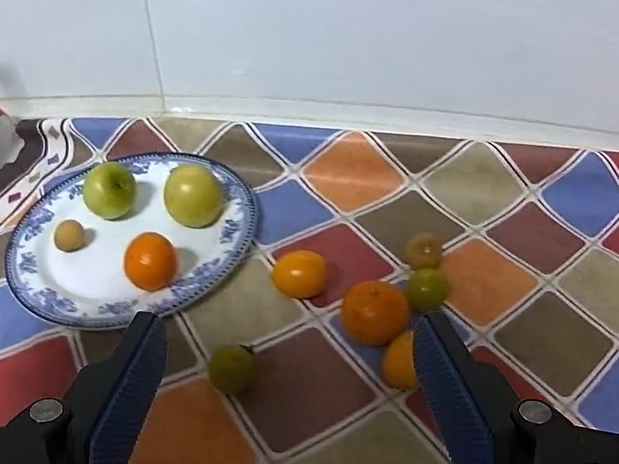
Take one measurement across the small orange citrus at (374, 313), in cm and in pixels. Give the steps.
Physical span ≈ 3.8 cm
Edges: (369, 344), (381, 282)
Span in the image = sqrt((381 - 369)^2 + (344 - 282)^2) = 63 px
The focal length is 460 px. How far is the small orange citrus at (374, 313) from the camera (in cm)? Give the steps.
Depth = focal length * physical span / span in the image = 460 * 3.8 / 63 = 27.7 cm
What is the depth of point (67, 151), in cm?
48.8
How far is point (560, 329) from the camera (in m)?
0.267
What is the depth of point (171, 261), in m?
0.309
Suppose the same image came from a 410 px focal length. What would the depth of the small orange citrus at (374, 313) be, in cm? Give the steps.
Depth = focal length * physical span / span in the image = 410 * 3.8 / 63 = 24.7 cm
